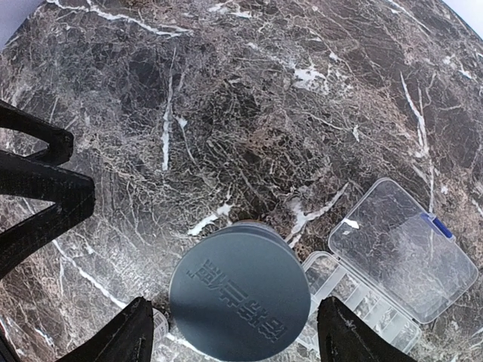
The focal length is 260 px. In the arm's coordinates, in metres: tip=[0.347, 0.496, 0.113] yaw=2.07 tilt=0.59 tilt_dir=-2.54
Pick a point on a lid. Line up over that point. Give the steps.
Lid: pixel (240, 296)
Going straight down, the gripper lands at: (235, 312)
Error right in the picture ≈ 0.004 m
Error up in the picture ≈ 0.011 m
Picture right, in the arm's axes = (cos(yaw), sin(yaw)) = (cos(2.07), sin(2.07)) = (-0.479, 0.878)
Picture up, in the arm's axes = (-sin(yaw), cos(yaw)) = (-0.878, -0.479)
Move = error right × picture right + error up × picture up = 0.004 × (-0.479, 0.878) + 0.011 × (-0.878, -0.479) = (-0.012, -0.002) m
Goal = tip + move = (0.347, 0.496) + (-0.012, -0.002) = (0.335, 0.494) m
Length of the move = √((-0.012)² + (-0.002)²) = 0.012 m
Lined up before the move (within 0.02 m)? 0.012 < 0.02, so yes
